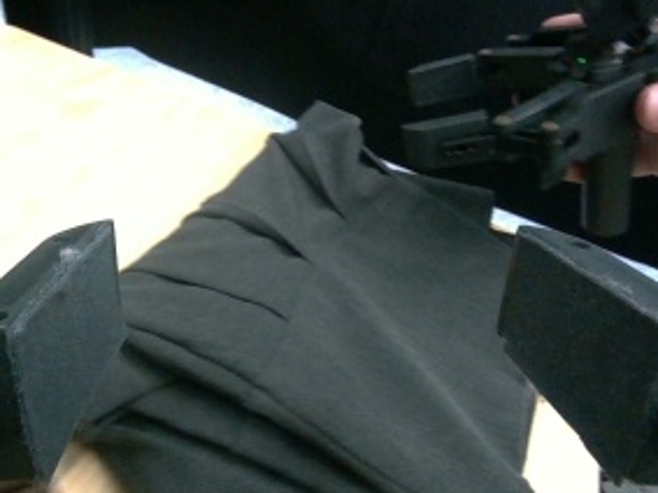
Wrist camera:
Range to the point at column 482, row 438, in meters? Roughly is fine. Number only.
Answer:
0.22
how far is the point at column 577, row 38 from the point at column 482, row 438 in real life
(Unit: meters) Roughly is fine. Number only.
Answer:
0.21
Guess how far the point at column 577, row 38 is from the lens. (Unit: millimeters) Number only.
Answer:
283
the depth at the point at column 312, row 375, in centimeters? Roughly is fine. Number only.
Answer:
21
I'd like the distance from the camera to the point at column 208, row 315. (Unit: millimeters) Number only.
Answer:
211
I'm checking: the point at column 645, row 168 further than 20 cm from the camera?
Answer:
Yes.
